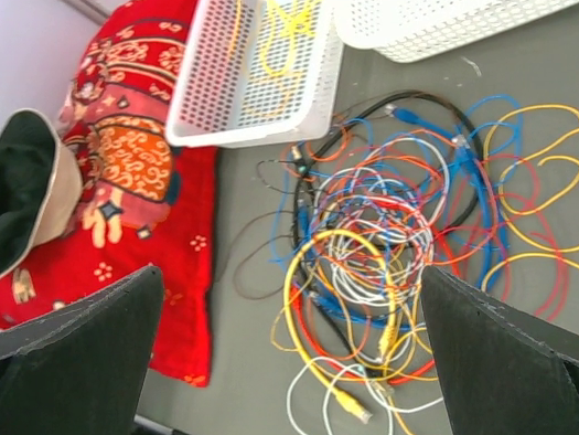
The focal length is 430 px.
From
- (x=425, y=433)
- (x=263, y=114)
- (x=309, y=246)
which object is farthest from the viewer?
(x=263, y=114)

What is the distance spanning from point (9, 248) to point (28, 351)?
0.637 meters

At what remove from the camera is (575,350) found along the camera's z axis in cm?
7.7

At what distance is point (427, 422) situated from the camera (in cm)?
42.7

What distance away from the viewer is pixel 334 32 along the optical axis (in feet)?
1.796

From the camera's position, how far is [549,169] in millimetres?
427

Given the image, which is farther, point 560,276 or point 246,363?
point 246,363

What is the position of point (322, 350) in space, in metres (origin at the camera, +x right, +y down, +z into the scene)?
(0.040, 0.159, 0.515)

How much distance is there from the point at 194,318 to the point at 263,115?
32.5 cm

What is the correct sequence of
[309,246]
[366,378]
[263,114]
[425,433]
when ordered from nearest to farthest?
[425,433] < [366,378] < [309,246] < [263,114]

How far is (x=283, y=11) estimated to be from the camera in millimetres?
719

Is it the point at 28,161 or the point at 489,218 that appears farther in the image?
the point at 28,161

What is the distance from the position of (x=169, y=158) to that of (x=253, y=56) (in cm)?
23.7

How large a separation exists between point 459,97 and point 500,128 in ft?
0.219

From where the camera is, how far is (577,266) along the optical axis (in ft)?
1.277

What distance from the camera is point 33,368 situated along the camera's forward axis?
7.6cm

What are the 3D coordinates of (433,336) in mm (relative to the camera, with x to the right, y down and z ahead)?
(45, 37, 134)

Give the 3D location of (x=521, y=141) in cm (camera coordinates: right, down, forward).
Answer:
(24.7, -8.0, 45.0)

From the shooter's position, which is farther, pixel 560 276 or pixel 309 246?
pixel 309 246

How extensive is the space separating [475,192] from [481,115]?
9.5 cm

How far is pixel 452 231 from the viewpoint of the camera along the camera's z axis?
1.526 ft

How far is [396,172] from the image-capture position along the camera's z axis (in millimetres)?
525

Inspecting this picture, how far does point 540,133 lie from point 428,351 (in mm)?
257
